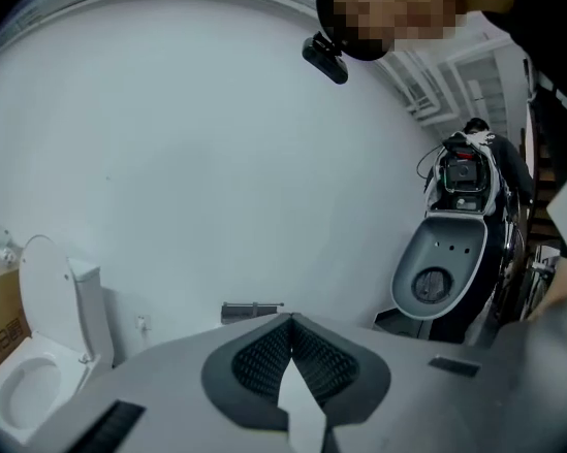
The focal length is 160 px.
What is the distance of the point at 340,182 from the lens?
0.876m

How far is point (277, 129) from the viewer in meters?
0.721

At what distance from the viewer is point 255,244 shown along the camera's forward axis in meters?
0.699

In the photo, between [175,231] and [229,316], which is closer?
[175,231]

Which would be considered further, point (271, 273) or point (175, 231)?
point (271, 273)

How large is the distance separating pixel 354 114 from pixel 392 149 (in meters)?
0.483

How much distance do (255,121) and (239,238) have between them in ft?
1.859

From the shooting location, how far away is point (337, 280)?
0.893 meters

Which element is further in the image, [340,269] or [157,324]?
[340,269]

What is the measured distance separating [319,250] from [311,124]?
27.97 inches

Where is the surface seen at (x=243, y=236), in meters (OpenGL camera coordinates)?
(-0.178, -0.045, -0.676)

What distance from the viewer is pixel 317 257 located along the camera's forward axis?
829 millimetres

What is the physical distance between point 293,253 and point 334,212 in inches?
13.14

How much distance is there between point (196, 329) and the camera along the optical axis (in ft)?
1.952

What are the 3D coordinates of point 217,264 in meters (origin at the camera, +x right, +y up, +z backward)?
(-0.289, -0.164, -0.636)

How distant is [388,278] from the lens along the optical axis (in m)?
1.126

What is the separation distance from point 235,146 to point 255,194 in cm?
23.8

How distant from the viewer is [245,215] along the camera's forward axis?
26.65 inches

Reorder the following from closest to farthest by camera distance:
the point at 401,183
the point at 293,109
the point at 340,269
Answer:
the point at 293,109 < the point at 340,269 < the point at 401,183

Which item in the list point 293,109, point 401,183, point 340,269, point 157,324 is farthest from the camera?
point 401,183

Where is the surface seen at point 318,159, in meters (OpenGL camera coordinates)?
(0.190, 0.370, -0.815)

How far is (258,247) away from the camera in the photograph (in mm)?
704

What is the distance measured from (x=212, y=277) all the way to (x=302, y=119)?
3.030 ft
